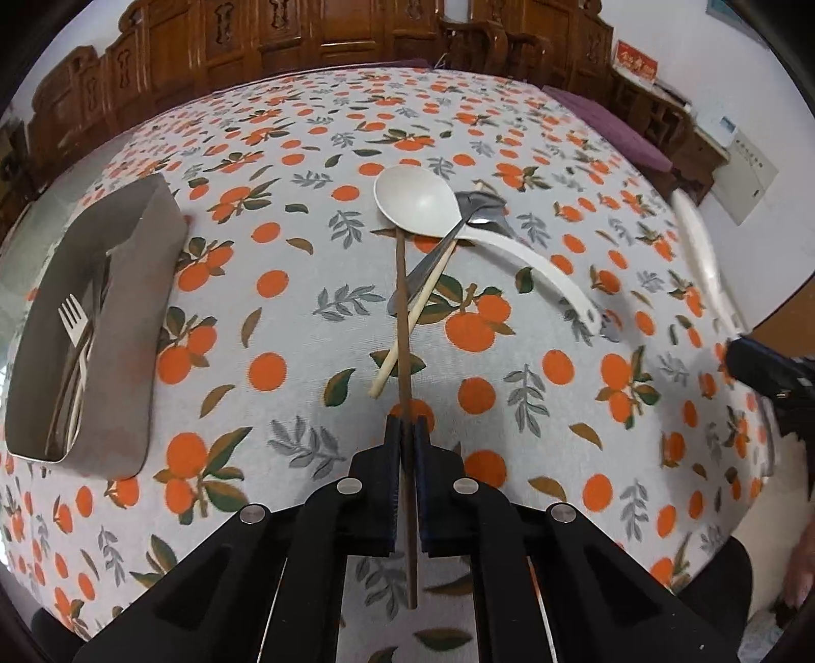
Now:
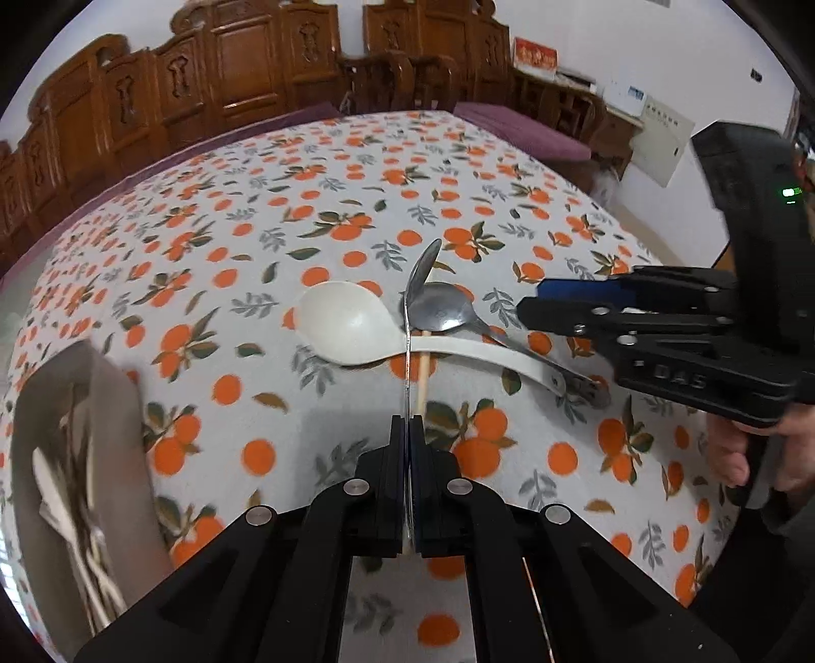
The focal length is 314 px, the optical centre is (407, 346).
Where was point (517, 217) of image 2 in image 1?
[571, 173]
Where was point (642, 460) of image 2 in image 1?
[643, 411]
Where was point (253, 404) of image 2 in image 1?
[284, 244]
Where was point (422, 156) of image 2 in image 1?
[497, 110]
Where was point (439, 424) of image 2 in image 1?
[443, 293]
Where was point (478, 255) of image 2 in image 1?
[523, 187]
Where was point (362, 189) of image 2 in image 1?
[433, 121]
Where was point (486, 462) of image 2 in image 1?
[479, 338]
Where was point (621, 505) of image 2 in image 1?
[609, 445]
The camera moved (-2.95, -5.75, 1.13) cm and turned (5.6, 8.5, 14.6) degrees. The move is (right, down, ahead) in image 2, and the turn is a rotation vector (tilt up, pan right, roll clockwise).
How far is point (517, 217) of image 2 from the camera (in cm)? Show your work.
Same point in image 1: (571, 173)
Lens distortion: too large to triangulate
Estimated depth ~ 29.8 cm
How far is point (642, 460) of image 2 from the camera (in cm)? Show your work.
Same point in image 1: (643, 411)
Lens distortion: too large to triangulate
Estimated depth ~ 16.0 cm
